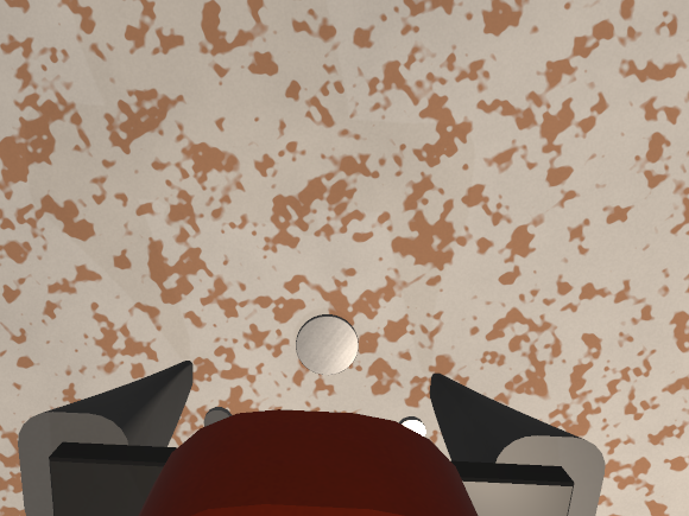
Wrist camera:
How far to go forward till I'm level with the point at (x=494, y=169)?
around 0.6 centimeters

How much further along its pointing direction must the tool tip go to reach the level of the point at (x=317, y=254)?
around 0.6 centimeters

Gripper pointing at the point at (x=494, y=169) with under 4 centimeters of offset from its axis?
no

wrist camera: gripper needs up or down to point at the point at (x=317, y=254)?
up

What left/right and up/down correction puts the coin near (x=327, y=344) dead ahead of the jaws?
right 0.5 centimeters / up 0.9 centimeters

